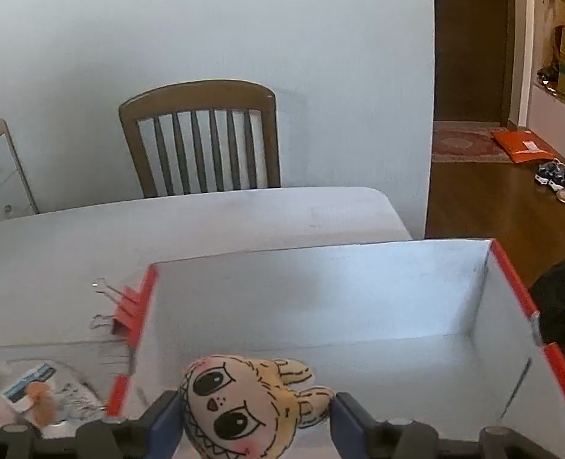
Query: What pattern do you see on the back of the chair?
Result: The chair's back has a row of upright slats.
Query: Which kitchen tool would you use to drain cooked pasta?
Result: A colander
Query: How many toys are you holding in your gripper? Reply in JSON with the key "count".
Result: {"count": 1}
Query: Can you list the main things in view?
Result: Cartoon toy, open box, binder clip, table, wooden chair, rug, shoes
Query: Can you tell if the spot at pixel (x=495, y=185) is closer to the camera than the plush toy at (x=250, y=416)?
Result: no
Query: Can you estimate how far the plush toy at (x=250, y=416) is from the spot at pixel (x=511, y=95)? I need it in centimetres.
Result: about 318.8 cm
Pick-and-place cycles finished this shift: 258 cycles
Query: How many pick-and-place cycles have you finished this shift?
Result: I have finished 258 pick-and-place cycles this shift.
